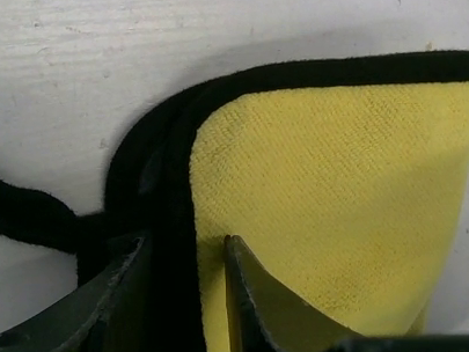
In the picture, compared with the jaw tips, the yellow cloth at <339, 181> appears higher.
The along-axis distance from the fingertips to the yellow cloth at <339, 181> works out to 1.0in.
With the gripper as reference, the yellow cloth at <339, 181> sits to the right.
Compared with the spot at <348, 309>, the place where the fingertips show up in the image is higher.
